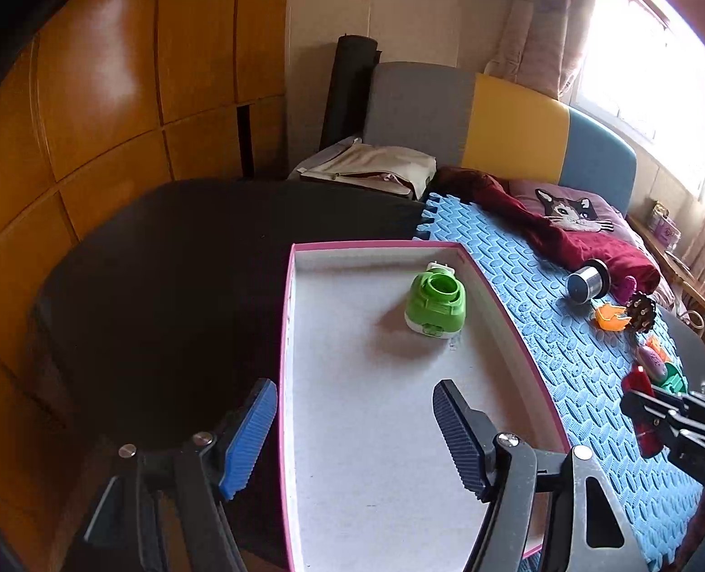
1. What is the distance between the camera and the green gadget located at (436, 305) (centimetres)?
~21.3 centimetres
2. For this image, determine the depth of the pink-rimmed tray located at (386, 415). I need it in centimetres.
~17.8 centimetres
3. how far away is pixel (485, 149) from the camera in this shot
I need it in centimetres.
~81.7 centimetres
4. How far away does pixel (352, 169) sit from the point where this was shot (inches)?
~25.0 inches
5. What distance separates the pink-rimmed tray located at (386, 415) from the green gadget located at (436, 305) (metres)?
~0.093 metres
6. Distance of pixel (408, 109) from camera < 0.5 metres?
No
